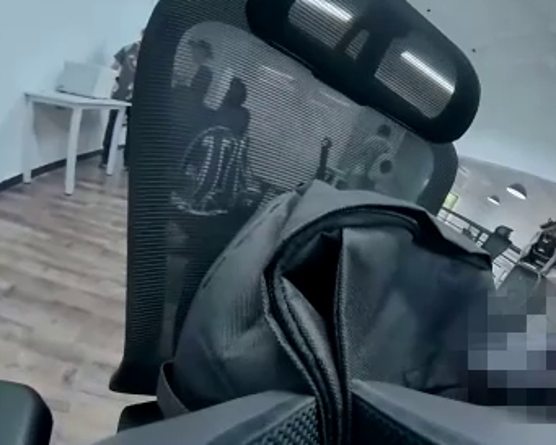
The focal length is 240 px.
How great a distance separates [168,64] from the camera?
9.64 inches

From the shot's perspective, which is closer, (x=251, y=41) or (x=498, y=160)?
(x=251, y=41)

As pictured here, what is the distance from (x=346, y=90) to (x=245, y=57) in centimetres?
14.5

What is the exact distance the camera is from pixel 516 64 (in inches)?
100.89

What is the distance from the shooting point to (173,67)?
247 mm

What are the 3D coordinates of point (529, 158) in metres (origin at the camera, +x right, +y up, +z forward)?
(3.876, 1.221, 2.694)

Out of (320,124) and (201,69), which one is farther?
(320,124)

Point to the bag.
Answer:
(361, 286)

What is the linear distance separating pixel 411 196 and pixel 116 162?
3452 mm

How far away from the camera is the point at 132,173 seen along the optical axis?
0.251 m

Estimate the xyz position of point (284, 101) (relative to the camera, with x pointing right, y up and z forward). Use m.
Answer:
(0.004, 0.150, 0.300)

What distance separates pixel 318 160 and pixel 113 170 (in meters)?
3.074

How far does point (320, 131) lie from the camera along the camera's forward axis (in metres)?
0.327

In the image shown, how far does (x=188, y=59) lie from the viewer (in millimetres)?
251

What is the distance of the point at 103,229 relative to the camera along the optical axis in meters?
1.673

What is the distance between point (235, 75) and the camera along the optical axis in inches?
10.74

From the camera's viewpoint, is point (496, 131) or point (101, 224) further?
point (496, 131)

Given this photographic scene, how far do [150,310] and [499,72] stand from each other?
5.452 m
